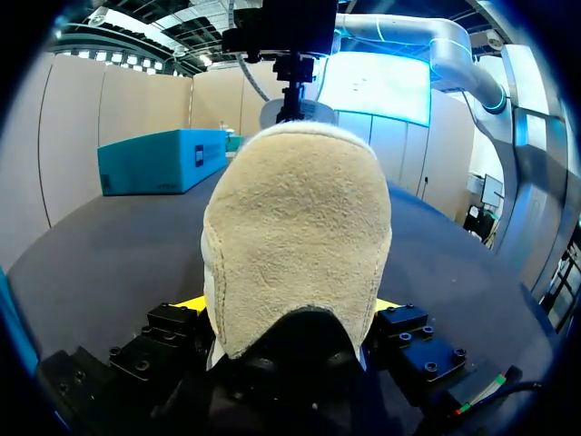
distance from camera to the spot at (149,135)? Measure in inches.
12 inches.
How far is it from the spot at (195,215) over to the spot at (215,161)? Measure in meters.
0.35 meters.
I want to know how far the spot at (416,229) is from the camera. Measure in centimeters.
29 centimeters.
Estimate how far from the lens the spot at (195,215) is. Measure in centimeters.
28 centimeters.
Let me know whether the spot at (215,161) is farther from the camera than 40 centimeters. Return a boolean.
True
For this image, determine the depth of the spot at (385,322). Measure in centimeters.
7 centimeters.
